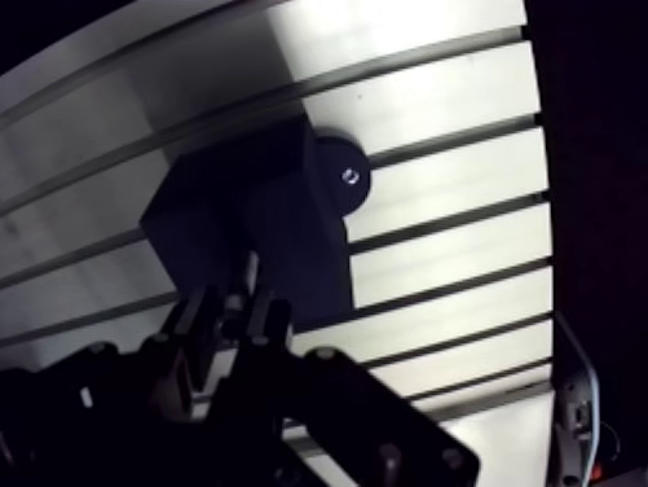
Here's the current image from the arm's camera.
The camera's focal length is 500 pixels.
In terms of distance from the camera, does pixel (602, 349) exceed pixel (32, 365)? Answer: Yep.
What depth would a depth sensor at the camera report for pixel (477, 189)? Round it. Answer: 27 cm.
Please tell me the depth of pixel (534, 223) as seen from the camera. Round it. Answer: 29 cm.
